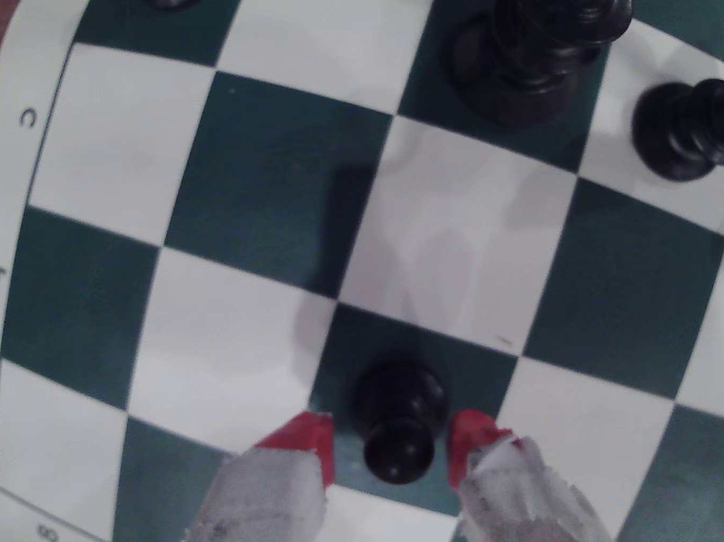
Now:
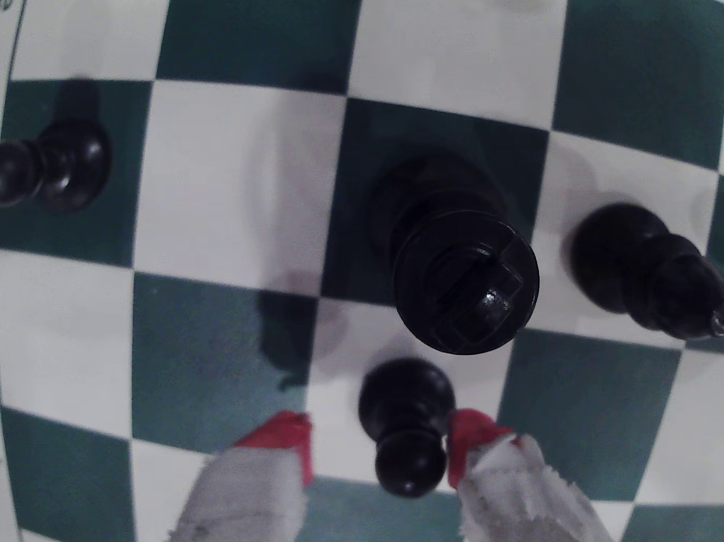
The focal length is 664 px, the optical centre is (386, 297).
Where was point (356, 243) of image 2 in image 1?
[434, 73]
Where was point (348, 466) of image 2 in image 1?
[389, 304]
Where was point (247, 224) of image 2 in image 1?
[332, 42]
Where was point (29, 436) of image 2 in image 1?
[44, 248]
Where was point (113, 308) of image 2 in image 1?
[177, 109]
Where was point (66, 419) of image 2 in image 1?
[92, 227]
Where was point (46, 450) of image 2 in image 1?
[59, 265]
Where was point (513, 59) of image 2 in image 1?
out of view
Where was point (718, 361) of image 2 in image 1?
out of view
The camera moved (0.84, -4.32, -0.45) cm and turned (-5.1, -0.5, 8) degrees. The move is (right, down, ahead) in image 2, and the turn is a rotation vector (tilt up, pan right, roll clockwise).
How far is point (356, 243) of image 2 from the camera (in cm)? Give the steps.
Same point in image 1: (434, 73)
Lens distortion: too large to triangulate
Depth by eye ≈ 11.6 cm
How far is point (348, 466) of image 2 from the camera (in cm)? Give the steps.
Same point in image 1: (389, 304)
Lens distortion: small
With the camera's turn undone = (389, 304) rotated by (5.1, 0.5, -8) degrees = (392, 244)
Disparity in y = 244 − 466 = -222 px
Pixels from centre = 244 − 297 = -53 px
Depth = (focal length × move down − pixels from centre × move ahead) ÷ disparity = (664 × (-4.32) − (-53) × (-0.45)) ÷ (-222) = (-2868.48 − 23.85) ÷ (-222) = -2892.33 ÷ (-222) = 13.0 cm
